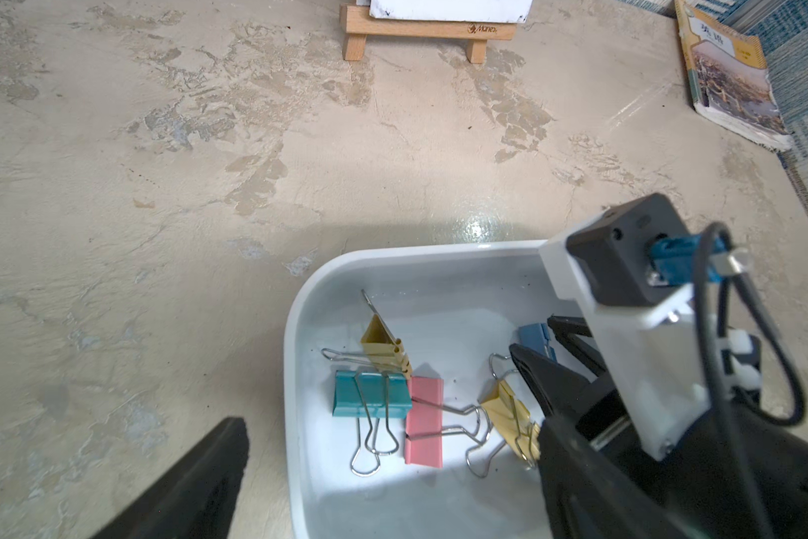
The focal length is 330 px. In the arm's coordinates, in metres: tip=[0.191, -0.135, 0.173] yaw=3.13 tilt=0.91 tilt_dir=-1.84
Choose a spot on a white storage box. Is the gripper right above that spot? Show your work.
White storage box: at (296, 326)
Where the gripper would land: (331, 412)
Offset right in the picture ≈ -0.028 m
Offset up in the picture ≈ 0.041 m
Picture right, in the arm's axes = (cos(yaw), sin(yaw)) = (cos(3.13), sin(3.13)) = (-1.000, 0.012)
Picture up, in the arm's axes = (-sin(yaw), cos(yaw)) = (-0.012, -1.000)
Move = offset right × picture right + offset up × picture up = -0.028 × (-1.000, 0.012) + 0.041 × (-0.012, -1.000) = (0.028, -0.041) m
Goal = tip + move = (0.191, -0.135) + (0.028, -0.041) = (0.219, -0.176) m
Distance to move = √(0.028² + (-0.041)²) = 0.050 m
Lined up (within 0.02 m)? 0.050 ≥ 0.02, so no
